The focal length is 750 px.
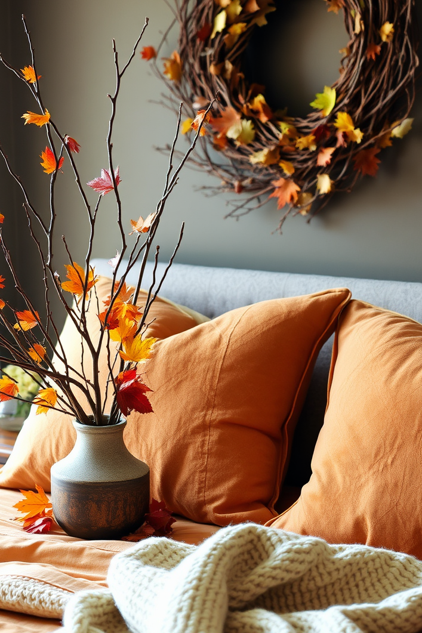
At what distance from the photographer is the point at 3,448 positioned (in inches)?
81.4

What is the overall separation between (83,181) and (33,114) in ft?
4.49

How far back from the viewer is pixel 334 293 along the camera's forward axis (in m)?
1.60

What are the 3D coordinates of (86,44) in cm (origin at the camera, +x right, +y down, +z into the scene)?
(-42, -92, 255)

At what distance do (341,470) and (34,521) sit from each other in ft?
1.93

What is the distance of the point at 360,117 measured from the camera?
1985 mm

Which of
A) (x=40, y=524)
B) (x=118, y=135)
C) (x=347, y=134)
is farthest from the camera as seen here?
(x=118, y=135)

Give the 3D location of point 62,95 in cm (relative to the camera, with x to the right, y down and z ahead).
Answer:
(-52, -77, 262)

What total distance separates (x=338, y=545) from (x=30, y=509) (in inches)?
25.5

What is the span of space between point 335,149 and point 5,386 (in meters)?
1.13

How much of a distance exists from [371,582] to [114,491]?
1.68ft

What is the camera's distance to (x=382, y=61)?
194cm

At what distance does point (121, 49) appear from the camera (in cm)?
249

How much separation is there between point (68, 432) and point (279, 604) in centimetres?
75

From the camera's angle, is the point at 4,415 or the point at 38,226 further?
the point at 38,226

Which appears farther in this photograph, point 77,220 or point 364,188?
point 77,220

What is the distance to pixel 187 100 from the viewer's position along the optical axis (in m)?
2.26

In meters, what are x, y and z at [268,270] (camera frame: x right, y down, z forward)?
(0.17, -0.14, 2.28)

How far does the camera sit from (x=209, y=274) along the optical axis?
2.15m

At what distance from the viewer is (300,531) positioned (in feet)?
4.42

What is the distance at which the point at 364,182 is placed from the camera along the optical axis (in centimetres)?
209

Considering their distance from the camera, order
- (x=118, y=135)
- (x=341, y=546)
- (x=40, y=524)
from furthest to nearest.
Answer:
1. (x=118, y=135)
2. (x=40, y=524)
3. (x=341, y=546)

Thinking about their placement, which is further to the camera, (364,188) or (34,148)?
(34,148)
